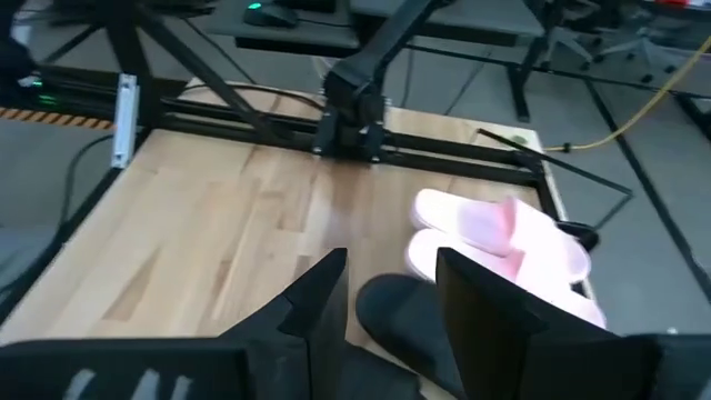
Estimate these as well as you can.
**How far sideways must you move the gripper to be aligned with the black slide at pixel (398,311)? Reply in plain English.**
Close to 3.0 cm right.

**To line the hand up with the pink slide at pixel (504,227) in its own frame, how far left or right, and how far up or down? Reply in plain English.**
It's 18.9 cm right and 15.4 cm down in the gripper's frame.

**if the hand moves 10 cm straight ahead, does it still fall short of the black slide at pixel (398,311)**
yes

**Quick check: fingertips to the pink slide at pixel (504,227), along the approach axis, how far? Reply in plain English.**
36.0 cm from the fingertips.

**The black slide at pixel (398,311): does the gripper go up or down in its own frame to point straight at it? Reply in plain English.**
Move down.

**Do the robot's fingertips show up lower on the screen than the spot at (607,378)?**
No.

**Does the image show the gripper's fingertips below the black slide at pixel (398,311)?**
No.

